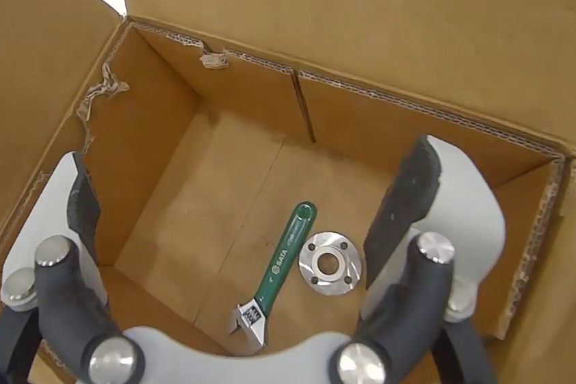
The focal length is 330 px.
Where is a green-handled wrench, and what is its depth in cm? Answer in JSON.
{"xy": [280, 264], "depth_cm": 31.5}
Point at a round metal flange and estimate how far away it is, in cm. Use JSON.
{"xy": [330, 264], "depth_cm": 30.0}
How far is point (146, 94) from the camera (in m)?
0.318
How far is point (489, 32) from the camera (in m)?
0.141
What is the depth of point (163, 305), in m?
0.343
